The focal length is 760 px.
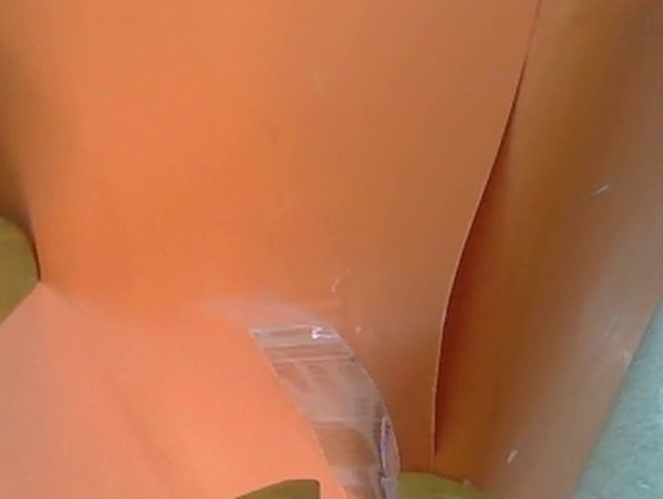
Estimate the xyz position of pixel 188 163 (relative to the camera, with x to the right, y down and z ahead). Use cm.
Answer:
(-2.0, -1.2, 10.5)

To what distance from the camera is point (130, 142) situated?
11.3 cm

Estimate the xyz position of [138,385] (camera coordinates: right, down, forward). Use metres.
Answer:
(-0.035, 0.025, 0.140)

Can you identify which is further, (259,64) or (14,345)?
(14,345)

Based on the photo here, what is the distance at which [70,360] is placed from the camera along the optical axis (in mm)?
154

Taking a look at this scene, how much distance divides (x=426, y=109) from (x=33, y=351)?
118 mm

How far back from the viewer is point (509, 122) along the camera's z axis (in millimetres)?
70

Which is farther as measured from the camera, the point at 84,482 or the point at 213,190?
the point at 84,482

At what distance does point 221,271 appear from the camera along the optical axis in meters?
0.108

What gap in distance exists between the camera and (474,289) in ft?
0.259

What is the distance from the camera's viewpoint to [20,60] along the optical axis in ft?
0.405

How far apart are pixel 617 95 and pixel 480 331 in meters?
0.028

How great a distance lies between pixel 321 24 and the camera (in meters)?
0.080

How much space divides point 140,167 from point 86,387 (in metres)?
0.061

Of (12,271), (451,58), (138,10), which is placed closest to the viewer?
(451,58)

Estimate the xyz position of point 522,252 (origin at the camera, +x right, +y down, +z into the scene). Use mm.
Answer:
(19, 0, 76)

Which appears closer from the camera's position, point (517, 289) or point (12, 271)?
point (517, 289)

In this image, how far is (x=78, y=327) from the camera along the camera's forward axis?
146 millimetres

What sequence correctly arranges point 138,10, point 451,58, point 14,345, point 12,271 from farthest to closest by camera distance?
point 14,345 → point 12,271 → point 138,10 → point 451,58

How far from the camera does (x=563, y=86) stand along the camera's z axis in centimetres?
6.8

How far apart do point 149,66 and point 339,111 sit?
0.034m

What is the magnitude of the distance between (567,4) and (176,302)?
3.04 inches
